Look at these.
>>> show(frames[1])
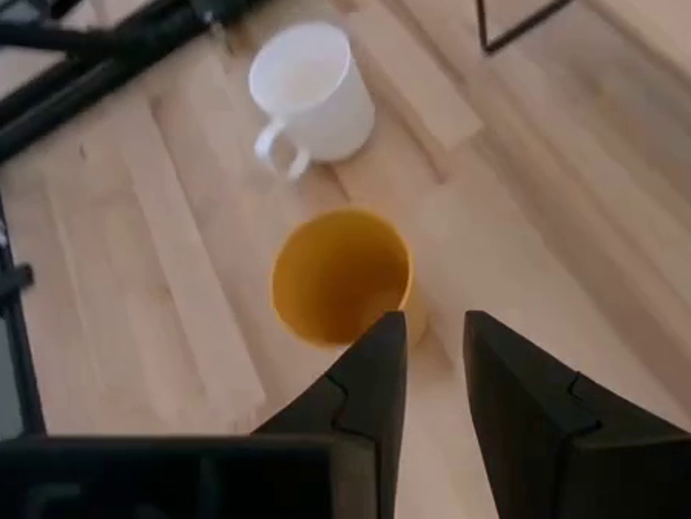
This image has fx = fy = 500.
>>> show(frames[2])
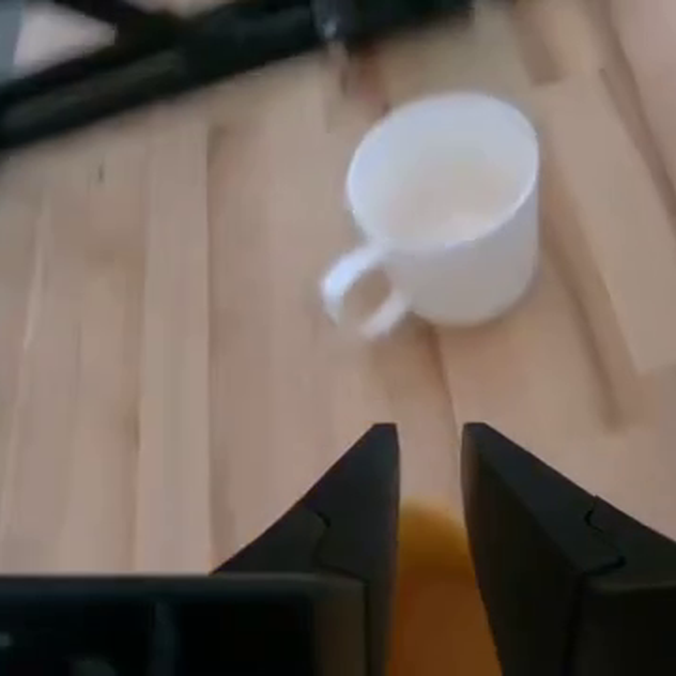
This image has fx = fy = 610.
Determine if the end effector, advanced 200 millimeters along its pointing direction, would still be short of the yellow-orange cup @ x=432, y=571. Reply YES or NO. NO
